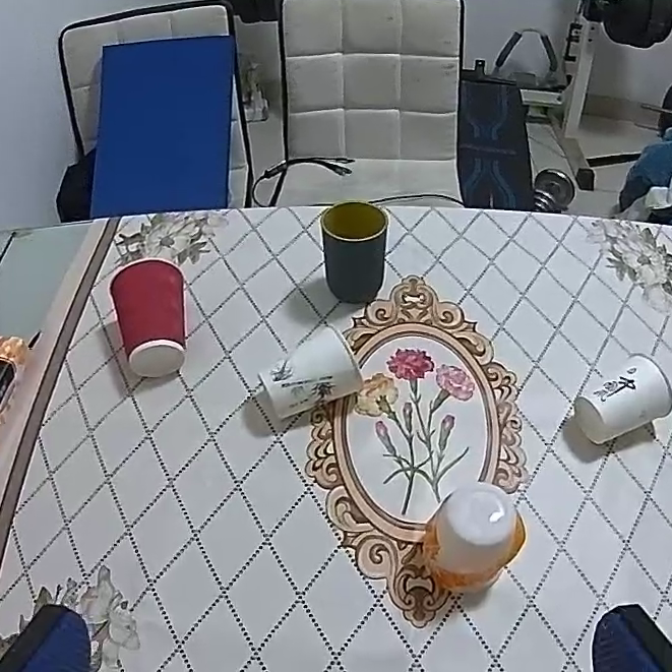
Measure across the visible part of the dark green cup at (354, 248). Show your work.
Physical size ≈ 11.4 cm
Edges: (354, 202), (354, 302)
Apparent size = 302 - 202 = 100 px
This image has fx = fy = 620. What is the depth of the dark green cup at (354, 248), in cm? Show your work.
Depth = focal length · physical size / apparent size = 620 · 11.4 / 100 = 70.7 cm
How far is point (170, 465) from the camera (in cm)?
60.9
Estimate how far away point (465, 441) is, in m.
0.615
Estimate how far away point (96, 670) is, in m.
0.494
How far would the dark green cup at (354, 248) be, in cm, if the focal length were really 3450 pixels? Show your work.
Depth = focal length · physical size / apparent size = 3450 · 11.4 / 100 = 393.3 cm
